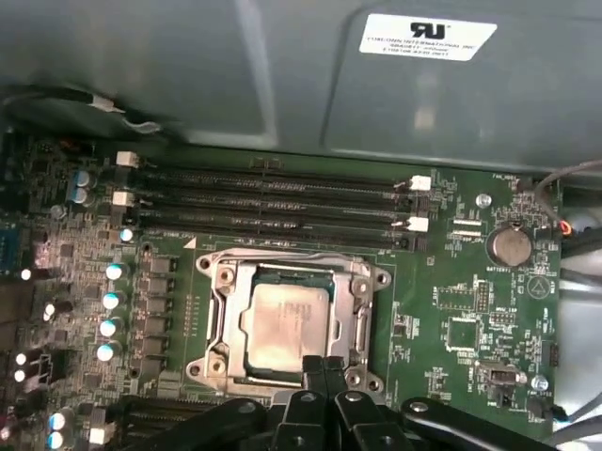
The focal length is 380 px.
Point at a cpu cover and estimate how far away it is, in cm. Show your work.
Pixel: (359, 315)
Endpoints: (208, 319), (370, 330)
Apparent size = sqrt((370 - 208)**2 + (330 - 319)**2) = 162 px
Physical size ~ 8.3 cm
Distance = focal length * physical size / apparent size = 380 * 8.3 / 162 = 19.5 cm
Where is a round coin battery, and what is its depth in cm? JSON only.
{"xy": [513, 246], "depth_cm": 19.4}
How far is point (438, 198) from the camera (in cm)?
20.1
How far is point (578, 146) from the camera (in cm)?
16.0
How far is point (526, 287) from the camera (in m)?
0.199
